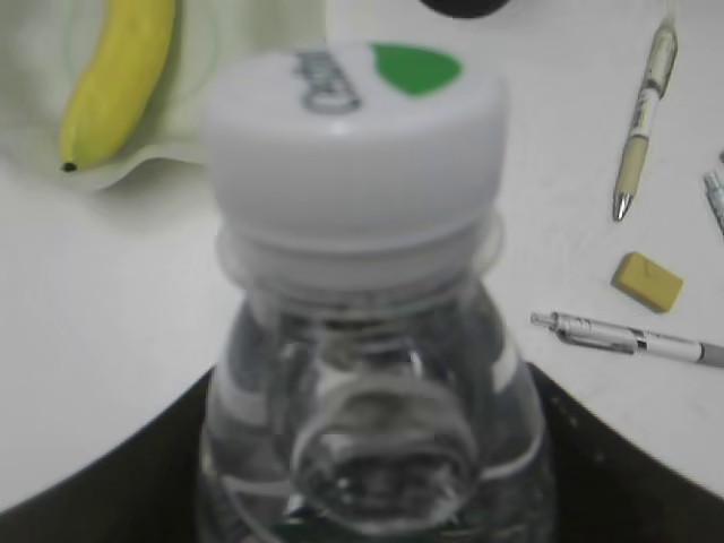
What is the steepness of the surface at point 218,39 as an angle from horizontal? 2°
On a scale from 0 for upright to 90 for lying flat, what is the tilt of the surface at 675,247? 90°
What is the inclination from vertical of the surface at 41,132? 39°
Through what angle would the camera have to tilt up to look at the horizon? 78°
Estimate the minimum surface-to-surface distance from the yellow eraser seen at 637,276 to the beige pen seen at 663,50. 23mm
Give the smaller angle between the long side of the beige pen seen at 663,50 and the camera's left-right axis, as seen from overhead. 70°
